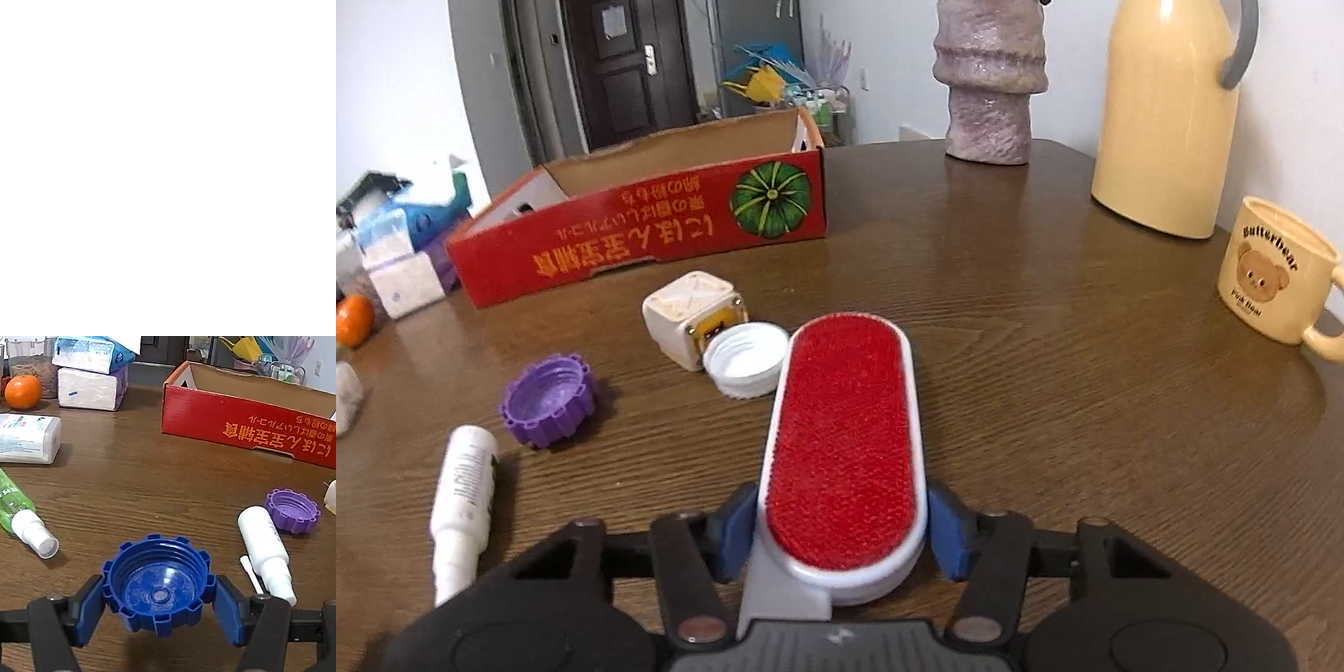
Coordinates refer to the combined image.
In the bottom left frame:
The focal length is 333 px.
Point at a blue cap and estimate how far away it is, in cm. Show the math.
Pixel: (158, 587)
Edges: (106, 602), (210, 568)
Size in pixels = √((210 − 106)² + (602 − 568)²) = 109 px
Physical size ≈ 4.8 cm
Depth = focal length × physical size / size in pixels = 333 × 4.8 / 109 = 14.7 cm
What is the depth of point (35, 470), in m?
0.349
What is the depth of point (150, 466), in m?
0.381
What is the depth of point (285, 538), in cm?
29.3
